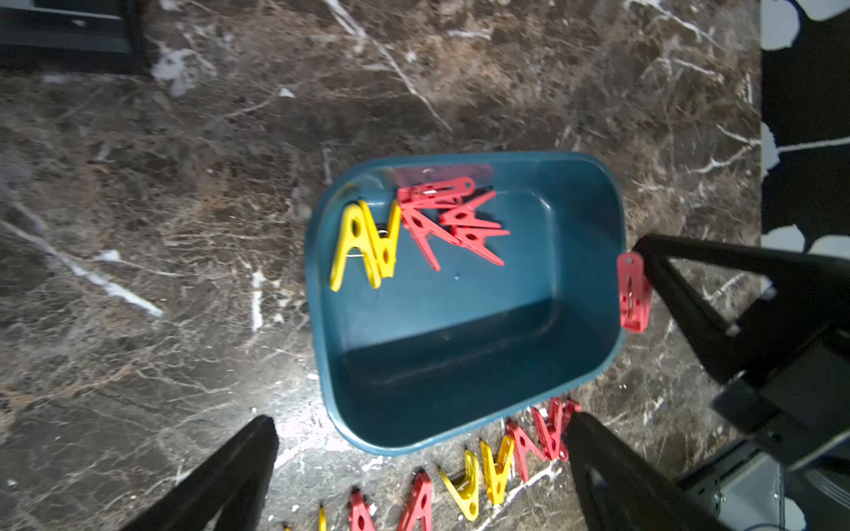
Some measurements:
Must the jaws be moved left so they line up with the single red clothespin @ (x=635, y=294)? Reply YES or NO.
NO
What's the depth of the single red clothespin @ (x=635, y=294) in this frame (meters)?
~0.191 meters
